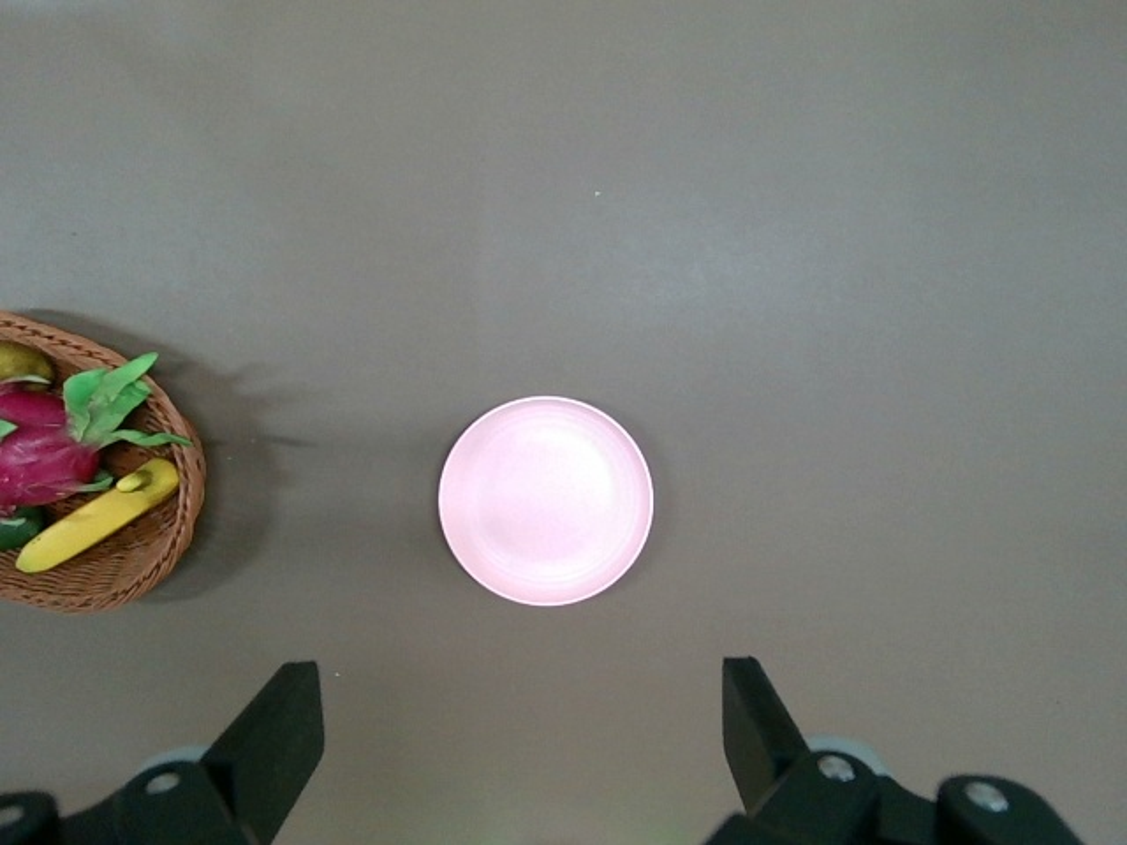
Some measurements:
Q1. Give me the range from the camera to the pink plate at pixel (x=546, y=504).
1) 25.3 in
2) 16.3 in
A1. 1

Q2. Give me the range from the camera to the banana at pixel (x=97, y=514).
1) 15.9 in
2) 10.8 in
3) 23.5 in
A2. 3

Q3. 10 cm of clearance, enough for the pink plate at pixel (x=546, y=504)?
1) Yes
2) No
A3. 2

